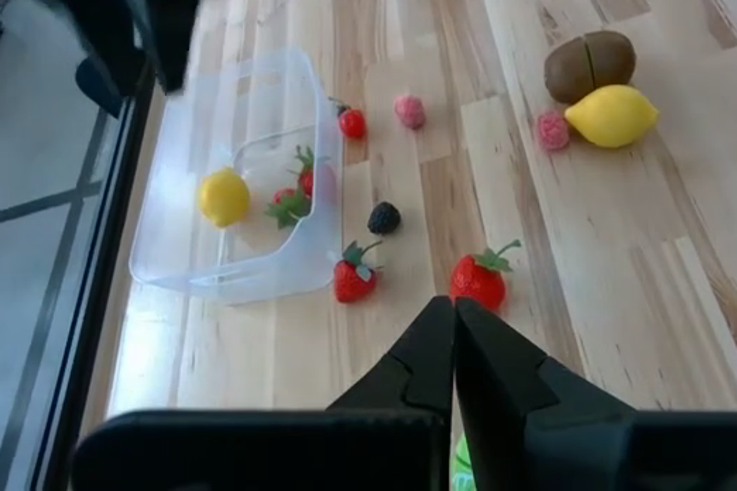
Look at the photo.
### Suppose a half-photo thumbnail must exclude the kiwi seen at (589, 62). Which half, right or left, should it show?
left

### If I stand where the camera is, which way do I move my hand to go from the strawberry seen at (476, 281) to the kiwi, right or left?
right

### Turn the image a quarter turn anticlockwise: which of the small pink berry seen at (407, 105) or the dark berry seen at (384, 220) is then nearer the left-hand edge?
the small pink berry

